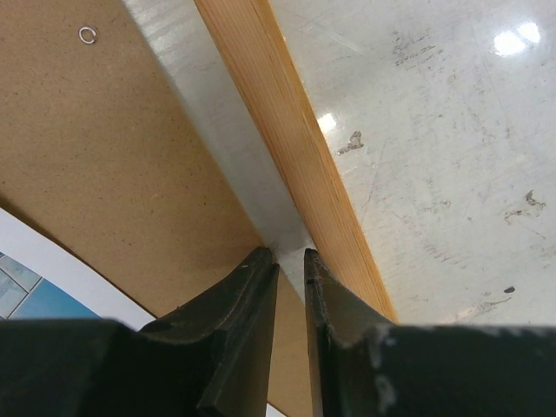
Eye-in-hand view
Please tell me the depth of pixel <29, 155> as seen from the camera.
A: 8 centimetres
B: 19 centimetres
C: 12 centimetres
C
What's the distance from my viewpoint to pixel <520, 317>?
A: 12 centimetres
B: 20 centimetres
B
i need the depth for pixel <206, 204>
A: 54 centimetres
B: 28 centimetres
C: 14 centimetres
C
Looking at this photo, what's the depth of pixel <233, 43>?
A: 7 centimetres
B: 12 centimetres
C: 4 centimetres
B
